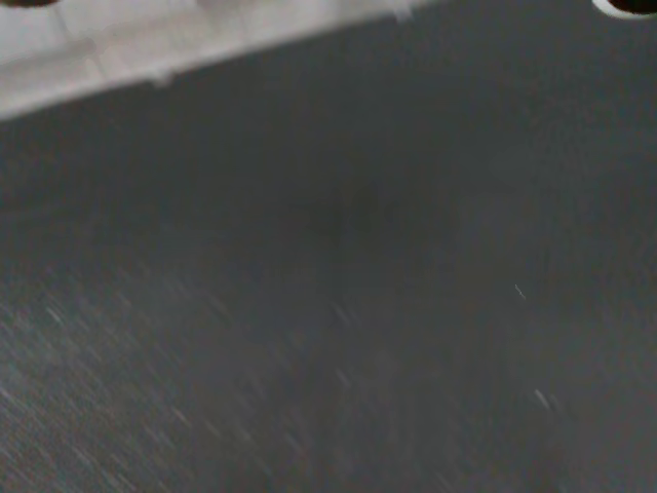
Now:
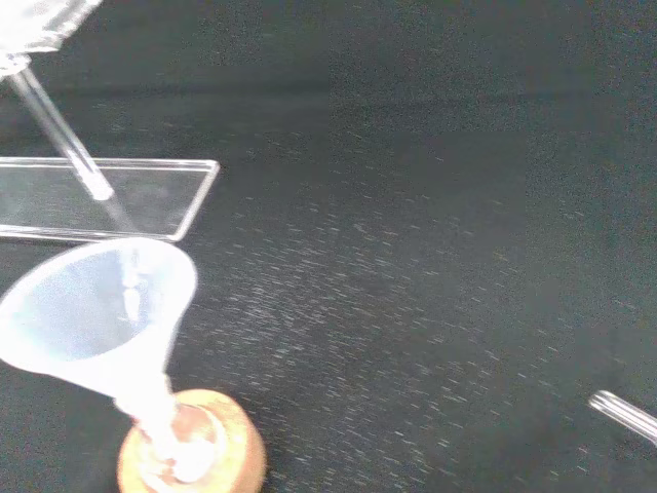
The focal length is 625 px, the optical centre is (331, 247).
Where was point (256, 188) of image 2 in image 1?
out of view
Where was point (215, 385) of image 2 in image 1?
out of view
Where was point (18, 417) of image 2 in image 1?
out of view
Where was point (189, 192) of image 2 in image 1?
out of view
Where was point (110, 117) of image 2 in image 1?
out of view
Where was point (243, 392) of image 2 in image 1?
out of view
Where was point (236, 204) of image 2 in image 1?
out of view
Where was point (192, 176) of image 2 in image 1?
out of view
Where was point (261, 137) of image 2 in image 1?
out of view
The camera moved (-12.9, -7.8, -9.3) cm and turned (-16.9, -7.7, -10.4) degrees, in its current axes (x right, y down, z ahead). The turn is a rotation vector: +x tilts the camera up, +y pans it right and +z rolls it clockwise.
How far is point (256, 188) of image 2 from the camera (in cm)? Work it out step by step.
Same point in image 1: out of view, so can't triangulate
Estimated depth ≈ 53.3 cm
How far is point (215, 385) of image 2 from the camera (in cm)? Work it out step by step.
Same point in image 1: out of view, so can't triangulate
Estimated depth ≈ 41.6 cm
